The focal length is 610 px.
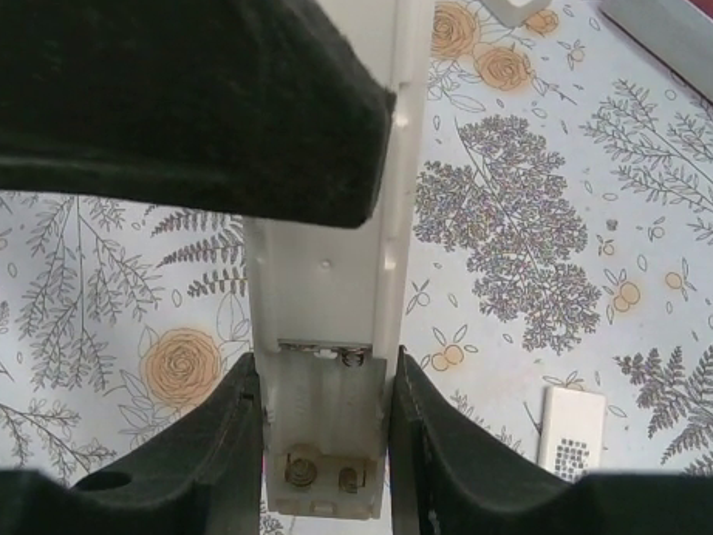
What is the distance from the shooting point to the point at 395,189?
0.327 feet

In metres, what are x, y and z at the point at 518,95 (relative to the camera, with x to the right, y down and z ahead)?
(0.090, -0.095, 0.342)

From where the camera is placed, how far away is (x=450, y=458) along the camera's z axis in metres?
0.083

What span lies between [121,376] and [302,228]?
0.229 meters

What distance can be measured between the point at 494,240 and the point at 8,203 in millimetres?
260

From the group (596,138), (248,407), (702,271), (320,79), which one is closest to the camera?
(320,79)

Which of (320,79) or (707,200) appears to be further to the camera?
(707,200)

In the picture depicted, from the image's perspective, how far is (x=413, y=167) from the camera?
3.94 inches

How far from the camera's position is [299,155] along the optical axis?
56 mm

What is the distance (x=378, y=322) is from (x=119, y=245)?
0.239m

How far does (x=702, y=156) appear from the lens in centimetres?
33.3

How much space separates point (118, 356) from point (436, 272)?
6.55 inches

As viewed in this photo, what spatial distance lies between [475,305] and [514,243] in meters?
0.039

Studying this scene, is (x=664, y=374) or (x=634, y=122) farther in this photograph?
(x=634, y=122)

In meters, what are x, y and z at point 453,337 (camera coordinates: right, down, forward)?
(0.048, 0.035, 0.303)

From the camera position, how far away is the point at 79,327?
0.994 feet

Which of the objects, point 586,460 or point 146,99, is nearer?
point 146,99

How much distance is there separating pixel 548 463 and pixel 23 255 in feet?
0.936

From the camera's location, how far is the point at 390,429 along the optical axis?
9.6 cm

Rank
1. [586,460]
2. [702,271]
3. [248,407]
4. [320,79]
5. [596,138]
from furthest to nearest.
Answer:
1. [596,138]
2. [702,271]
3. [586,460]
4. [248,407]
5. [320,79]

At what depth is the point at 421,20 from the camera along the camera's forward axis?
0.286ft

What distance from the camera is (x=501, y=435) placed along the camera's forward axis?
0.291 metres

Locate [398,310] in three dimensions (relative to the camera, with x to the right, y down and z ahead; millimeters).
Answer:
(8, 8, 116)
